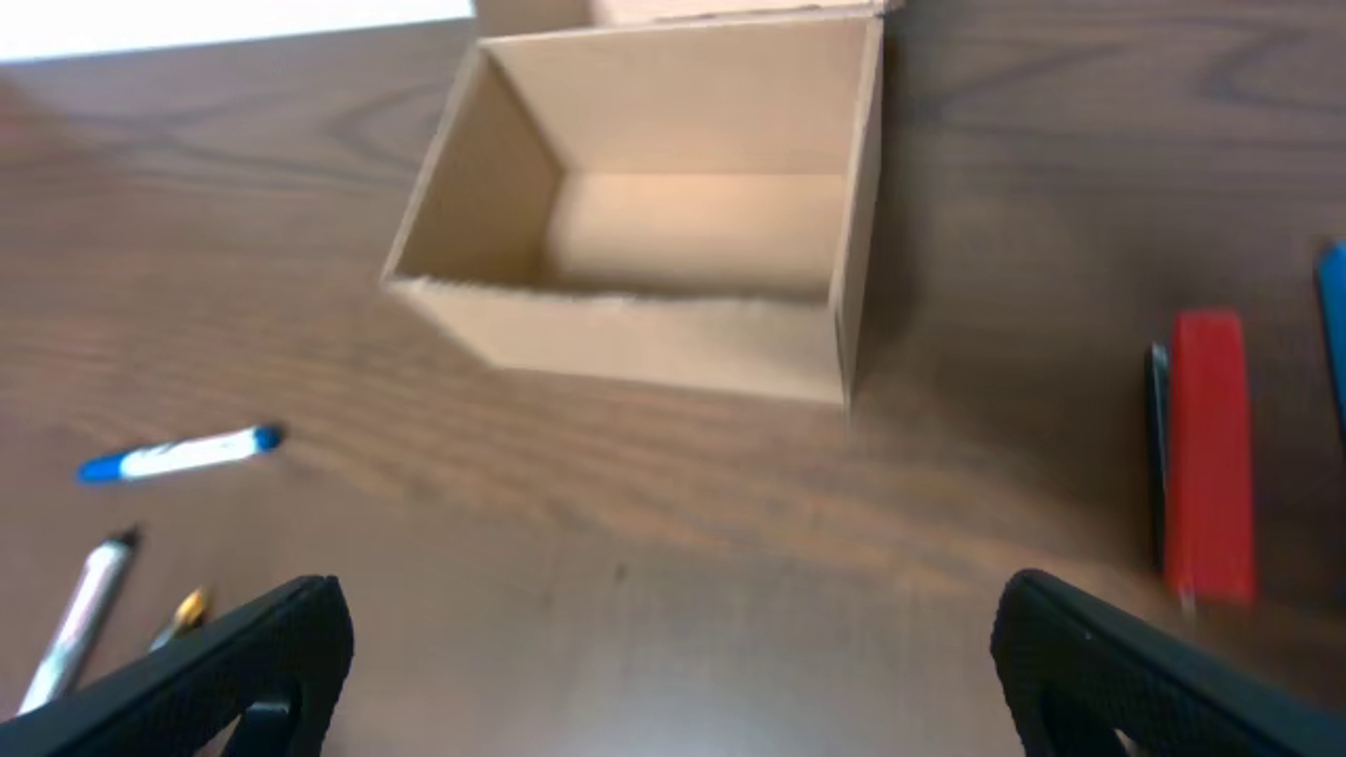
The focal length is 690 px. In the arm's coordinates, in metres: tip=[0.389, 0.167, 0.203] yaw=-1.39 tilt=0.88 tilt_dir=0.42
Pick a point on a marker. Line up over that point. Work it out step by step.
Marker: pixel (226, 448)
Where the gripper would land: (810, 661)
Gap right in the image ~ -0.324 m
Gap up in the image ~ 0.112 m
Image right, in the arm's axes = (cos(yaw), sin(yaw)) = (cos(-1.39), sin(-1.39)) = (0.180, -0.984)
Image up, in the arm's axes = (-sin(yaw), cos(yaw)) = (0.984, 0.180)
Move = gap right * image right + gap up * image up = -0.324 * (0.180, -0.984) + 0.112 * (0.984, 0.180) = (0.052, 0.339) m
New position = tip + move = (0.389, 0.167) + (0.052, 0.339) = (0.441, 0.506) m
Length of the move = sqrt(0.052**2 + 0.339**2) = 0.343 m
Lined up to begin with (within 0.02 m)? 0.343 >= 0.02, so no
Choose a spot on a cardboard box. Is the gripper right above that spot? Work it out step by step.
Cardboard box: pixel (634, 244)
Where the gripper would land: (810, 661)
Gap right in the image ~ -0.081 m
Gap up in the image ~ 0.215 m
Image right, in the arm's axes = (cos(yaw), sin(yaw)) = (cos(-1.39), sin(-1.39)) = (0.180, -0.984)
Image up, in the arm's axes = (-sin(yaw), cos(yaw)) = (0.984, 0.180)
Move = gap right * image right + gap up * image up = -0.081 * (0.180, -0.984) + 0.215 * (0.984, 0.180) = (0.197, 0.118) m
New position = tip + move = (0.389, 0.167) + (0.197, 0.118) = (0.586, 0.285) m
Length of the move = sqrt(0.197**2 + 0.118**2) = 0.230 m
Lined up (within 0.02 m)? 0.230 >= 0.02, so no
